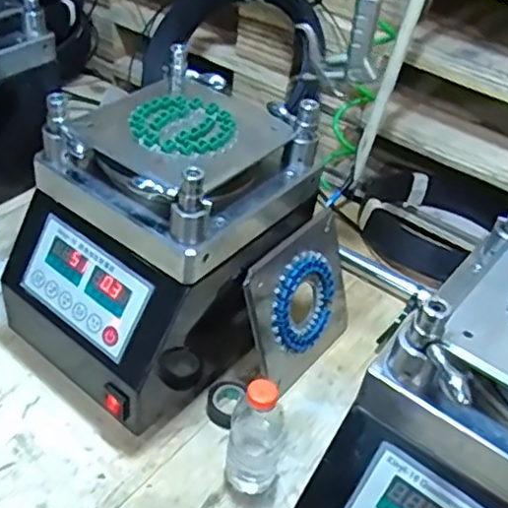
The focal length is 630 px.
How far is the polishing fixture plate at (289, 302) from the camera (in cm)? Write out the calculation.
Opposite edges: (329, 209), (281, 394)
True size ≈ 22.2 cm
Size in pixels = √((329 − 281)² + (394 − 209)²) = 191 px
Depth = focal length × true size ÷ size in pixels = 630 × 22.2 ÷ 191 = 73.2 cm
